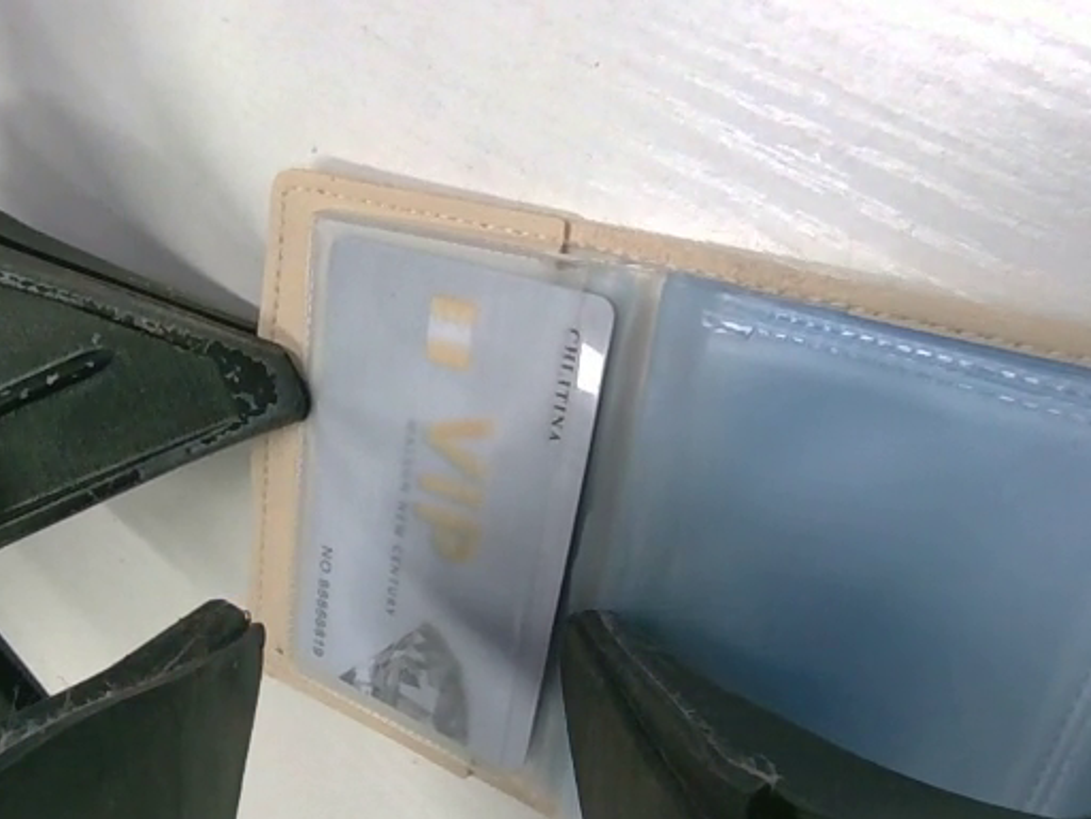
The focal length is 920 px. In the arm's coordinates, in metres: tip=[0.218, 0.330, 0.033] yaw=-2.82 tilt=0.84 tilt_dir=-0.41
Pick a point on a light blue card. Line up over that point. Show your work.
Light blue card: at (450, 495)
Going straight down, the gripper lands at: (474, 584)
Gap right in the image ≈ -0.007 m
Gap up in the image ≈ 0.015 m
Image right, in the arm's axes = (cos(yaw), sin(yaw)) = (cos(-2.82), sin(-2.82)) = (-0.949, -0.316)
Image up, in the arm's axes = (-sin(yaw), cos(yaw)) = (0.316, -0.949)
Move = gap right × image right + gap up × image up = -0.007 × (-0.949, -0.316) + 0.015 × (0.316, -0.949) = (0.011, -0.012) m
Goal = tip + move = (0.218, 0.330) + (0.011, -0.012) = (0.229, 0.318) m
Distance to move = √(0.011² + (-0.012)²) = 0.016 m
Already lined up (within 0.02 m)? 0.016 < 0.02, so yes
